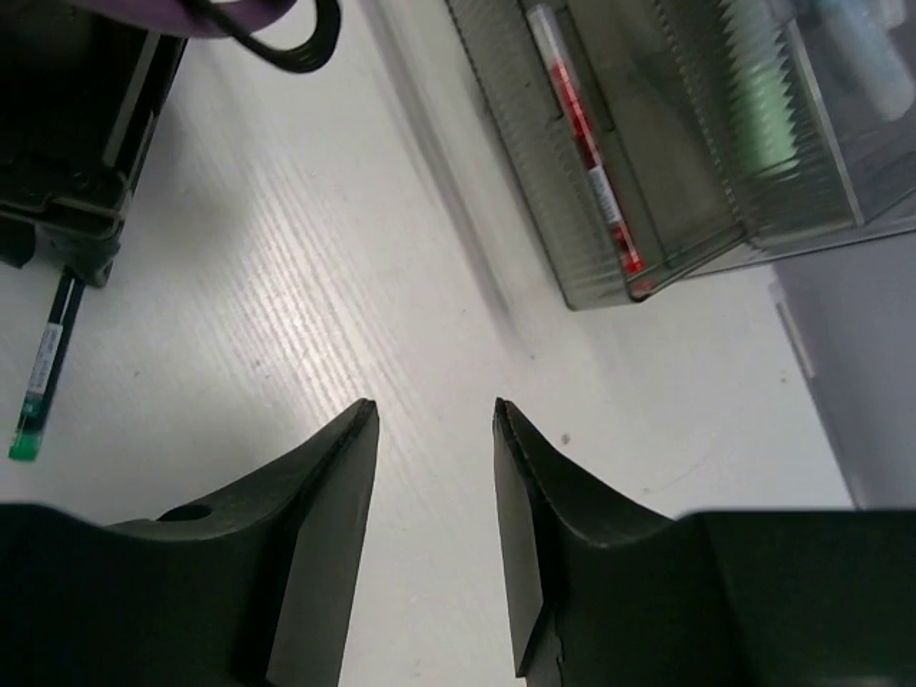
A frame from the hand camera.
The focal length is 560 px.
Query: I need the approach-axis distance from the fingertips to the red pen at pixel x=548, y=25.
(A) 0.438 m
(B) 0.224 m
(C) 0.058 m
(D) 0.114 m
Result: (B)
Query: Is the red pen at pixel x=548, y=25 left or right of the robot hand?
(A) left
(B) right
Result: (B)
